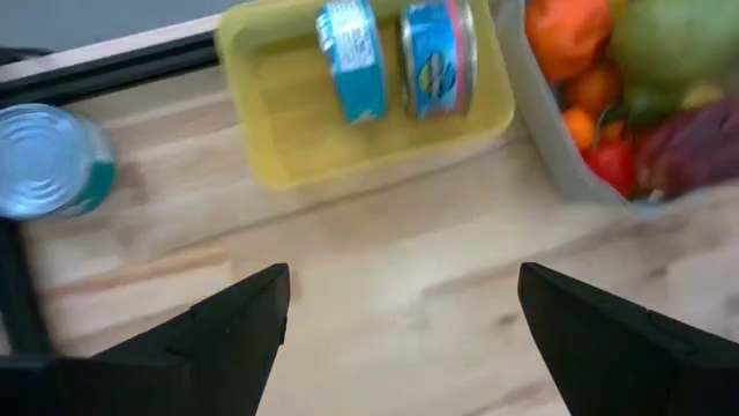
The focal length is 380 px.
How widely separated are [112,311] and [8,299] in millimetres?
73

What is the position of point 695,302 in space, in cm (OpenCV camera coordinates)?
(29.0, 8.1, 33.2)

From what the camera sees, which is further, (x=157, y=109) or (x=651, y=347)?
(x=157, y=109)

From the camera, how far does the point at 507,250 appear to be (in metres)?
0.32

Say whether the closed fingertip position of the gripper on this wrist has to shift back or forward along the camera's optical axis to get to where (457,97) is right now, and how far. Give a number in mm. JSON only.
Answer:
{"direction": "forward", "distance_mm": 142}

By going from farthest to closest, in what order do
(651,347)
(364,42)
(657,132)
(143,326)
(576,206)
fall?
(576,206)
(143,326)
(657,132)
(364,42)
(651,347)

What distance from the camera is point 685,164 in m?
0.23

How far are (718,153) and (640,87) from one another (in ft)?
0.23

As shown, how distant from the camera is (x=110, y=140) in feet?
1.00

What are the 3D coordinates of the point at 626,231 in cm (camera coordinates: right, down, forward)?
(22.6, 1.8, 33.0)

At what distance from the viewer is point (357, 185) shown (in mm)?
316

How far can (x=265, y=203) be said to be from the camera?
0.31m

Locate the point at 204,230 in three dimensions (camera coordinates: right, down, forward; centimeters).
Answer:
(-13.9, 1.6, 30.9)

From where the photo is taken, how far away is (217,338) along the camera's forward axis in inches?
2.59

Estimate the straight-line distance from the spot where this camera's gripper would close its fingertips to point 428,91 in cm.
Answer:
17.2

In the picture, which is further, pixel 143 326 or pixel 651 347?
pixel 143 326

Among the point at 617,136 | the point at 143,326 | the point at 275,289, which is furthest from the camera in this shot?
the point at 143,326

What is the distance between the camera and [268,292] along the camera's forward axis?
0.09m

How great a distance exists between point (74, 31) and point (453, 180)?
1.105 ft

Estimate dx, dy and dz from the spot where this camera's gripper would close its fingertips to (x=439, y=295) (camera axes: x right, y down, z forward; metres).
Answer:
(0.047, 0.052, 0.210)

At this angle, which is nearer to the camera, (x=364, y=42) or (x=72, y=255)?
(x=364, y=42)

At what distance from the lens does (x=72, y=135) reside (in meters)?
0.27

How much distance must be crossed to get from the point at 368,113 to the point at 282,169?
0.10 meters

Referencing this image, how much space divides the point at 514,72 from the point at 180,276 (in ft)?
1.05

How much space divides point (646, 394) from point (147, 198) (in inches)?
13.34

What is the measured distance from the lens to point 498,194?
1.062 ft

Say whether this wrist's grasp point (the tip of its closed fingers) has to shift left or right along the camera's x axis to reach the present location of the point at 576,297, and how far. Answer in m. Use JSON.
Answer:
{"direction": "right", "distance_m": 0.035}
